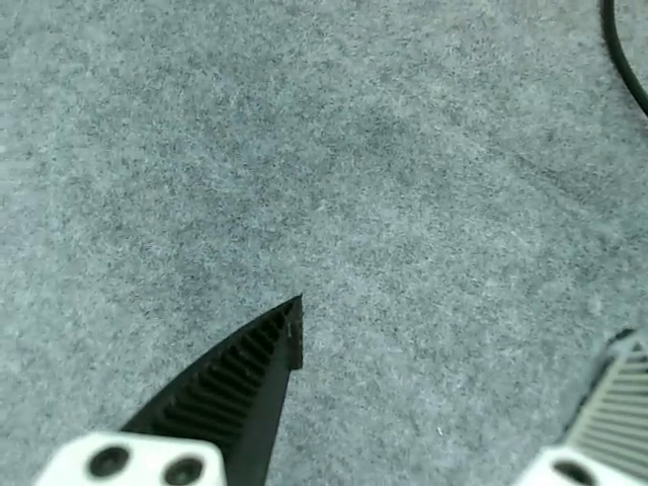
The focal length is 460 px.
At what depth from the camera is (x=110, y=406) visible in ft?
0.68

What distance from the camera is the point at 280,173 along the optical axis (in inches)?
8.21

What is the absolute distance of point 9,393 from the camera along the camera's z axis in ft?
0.69

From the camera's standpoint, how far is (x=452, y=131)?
202mm

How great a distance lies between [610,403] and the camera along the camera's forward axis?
8.6cm

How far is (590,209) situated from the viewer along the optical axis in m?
0.19

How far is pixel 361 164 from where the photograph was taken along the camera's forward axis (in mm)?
205

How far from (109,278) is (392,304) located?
5.11 inches

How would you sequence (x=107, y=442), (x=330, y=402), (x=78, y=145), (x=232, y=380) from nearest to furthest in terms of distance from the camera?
1. (x=107, y=442)
2. (x=232, y=380)
3. (x=330, y=402)
4. (x=78, y=145)

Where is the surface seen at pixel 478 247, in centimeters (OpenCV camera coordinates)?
(6.6, 0.2, 19.5)

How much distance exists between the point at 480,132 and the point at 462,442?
13.1 centimetres

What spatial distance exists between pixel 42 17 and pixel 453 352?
25.7 centimetres

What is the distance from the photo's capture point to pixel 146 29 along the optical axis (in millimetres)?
224

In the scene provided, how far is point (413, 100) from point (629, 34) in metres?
0.10

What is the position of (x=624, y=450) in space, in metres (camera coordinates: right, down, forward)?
(0.051, 0.035, 0.077)

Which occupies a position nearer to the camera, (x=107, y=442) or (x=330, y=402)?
(x=107, y=442)

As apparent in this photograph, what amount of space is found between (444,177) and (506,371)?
0.09 metres

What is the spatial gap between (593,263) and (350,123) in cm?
11.9

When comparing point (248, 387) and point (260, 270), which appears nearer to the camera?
point (248, 387)

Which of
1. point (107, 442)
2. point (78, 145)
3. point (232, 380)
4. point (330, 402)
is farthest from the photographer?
point (78, 145)

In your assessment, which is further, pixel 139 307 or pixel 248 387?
pixel 139 307

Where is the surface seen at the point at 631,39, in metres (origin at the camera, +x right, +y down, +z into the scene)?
(0.134, -0.089, 0.198)

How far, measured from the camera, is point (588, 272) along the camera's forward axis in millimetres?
189
